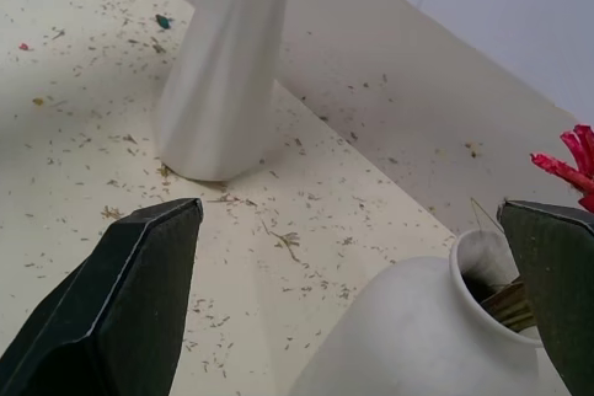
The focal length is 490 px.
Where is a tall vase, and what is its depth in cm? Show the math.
Location: (213, 110)
Edges: (177, 61), (275, 75)
Span in pixels = √((275 - 177)² + (75 - 61)²) = 99 px
True span ≈ 5.9 cm
Distance = focal length · true span / span in pixels = 490 · 5.9 / 99 = 29.2 cm
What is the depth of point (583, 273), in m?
0.076
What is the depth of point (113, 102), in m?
0.359
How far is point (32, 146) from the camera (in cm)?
30.2
